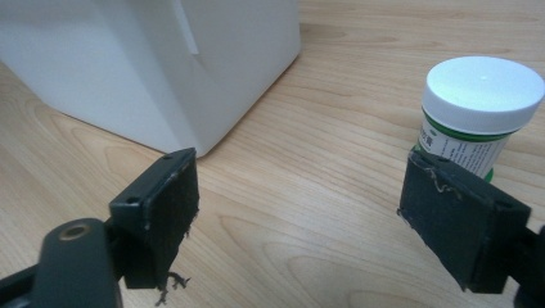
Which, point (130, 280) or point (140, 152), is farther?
point (140, 152)

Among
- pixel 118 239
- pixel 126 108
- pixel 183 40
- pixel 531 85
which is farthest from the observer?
pixel 126 108

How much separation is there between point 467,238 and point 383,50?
216 millimetres

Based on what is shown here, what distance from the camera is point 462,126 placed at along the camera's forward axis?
4.36 inches

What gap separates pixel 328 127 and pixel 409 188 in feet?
0.345

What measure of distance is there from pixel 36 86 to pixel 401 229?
0.982 feet

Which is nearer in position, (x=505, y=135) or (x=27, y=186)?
(x=505, y=135)

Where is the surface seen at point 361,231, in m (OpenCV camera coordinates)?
(0.044, 0.038, 0.136)

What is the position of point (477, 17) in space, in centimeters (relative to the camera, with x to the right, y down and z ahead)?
(19.1, -12.7, 25.7)

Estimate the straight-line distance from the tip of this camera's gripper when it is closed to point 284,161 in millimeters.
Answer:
65

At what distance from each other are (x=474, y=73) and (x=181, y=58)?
0.454ft

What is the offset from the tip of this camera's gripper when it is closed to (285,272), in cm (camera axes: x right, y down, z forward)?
(-0.2, 4.9, 1.7)

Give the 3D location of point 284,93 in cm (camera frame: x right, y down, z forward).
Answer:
(1.0, -5.0, 22.9)

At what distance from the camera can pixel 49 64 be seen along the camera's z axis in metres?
0.189

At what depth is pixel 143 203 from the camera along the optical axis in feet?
0.212

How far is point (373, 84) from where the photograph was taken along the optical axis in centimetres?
21.6

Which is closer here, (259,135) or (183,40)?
(183,40)

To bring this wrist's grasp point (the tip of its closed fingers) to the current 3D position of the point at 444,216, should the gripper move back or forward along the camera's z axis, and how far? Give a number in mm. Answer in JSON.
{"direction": "back", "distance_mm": 37}

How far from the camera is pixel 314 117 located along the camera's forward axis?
201 millimetres

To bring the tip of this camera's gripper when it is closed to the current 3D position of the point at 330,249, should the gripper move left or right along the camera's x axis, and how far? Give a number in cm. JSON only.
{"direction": "right", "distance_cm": 1.9}

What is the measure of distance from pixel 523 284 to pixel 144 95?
0.168m

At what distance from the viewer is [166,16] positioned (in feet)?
0.440

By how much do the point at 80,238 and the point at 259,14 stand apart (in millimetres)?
177

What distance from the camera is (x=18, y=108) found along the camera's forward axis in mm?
299

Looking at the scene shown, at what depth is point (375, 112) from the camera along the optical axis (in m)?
0.193

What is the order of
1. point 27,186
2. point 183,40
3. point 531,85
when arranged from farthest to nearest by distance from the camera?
1. point 27,186
2. point 183,40
3. point 531,85

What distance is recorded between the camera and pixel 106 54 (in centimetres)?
14.2
